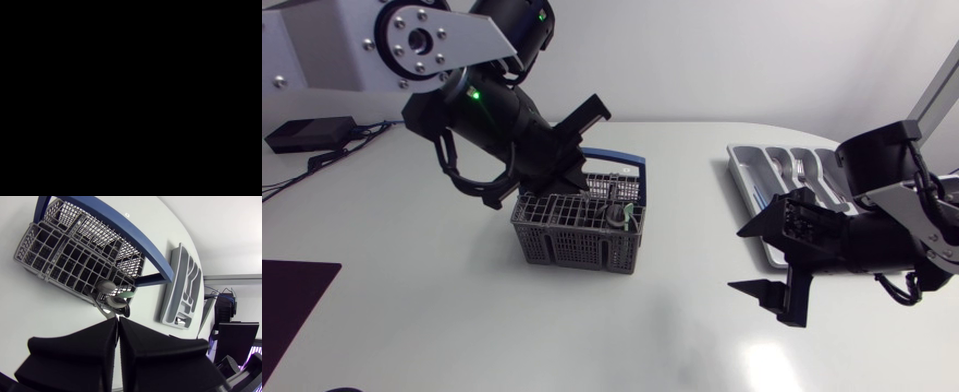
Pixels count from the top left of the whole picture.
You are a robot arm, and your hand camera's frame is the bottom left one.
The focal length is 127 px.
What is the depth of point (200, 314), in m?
0.77
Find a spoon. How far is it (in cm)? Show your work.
Position in the image: (105, 286)
Edges: (95, 286), (116, 286)
Span in the image = 116 - 95 = 21 px
Physical span ≈ 3.6 cm
Distance = focal length * physical span / span in the image = 127 * 3.6 / 21 = 21.8 cm
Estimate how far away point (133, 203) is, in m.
0.42
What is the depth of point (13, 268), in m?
0.21
